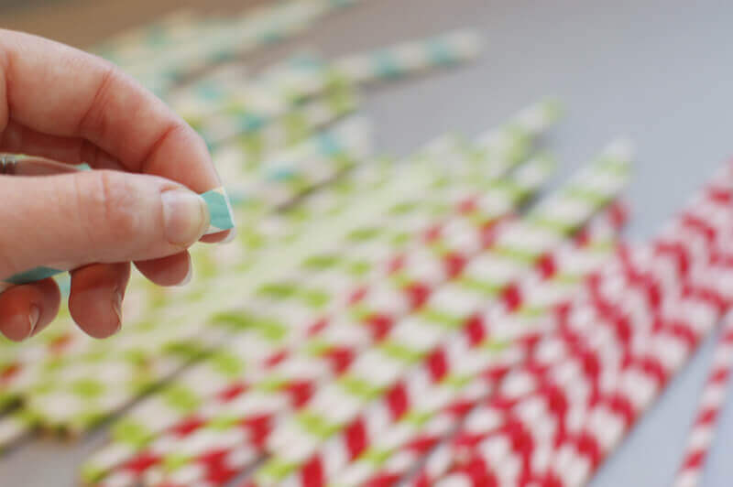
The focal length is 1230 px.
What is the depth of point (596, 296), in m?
0.255
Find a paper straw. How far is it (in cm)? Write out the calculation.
Position in the image: (325, 76)
Edges: (177, 109), (479, 43)
Apparent span = √((479 - 177)² + (109 - 43)²) = 309 px
Real span ≈ 9.5 cm
Distance from the camera = focal length × real span / apparent span = 1230 × 9.5 / 309 = 37.8 cm
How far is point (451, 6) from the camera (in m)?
0.434
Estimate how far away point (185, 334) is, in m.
0.257
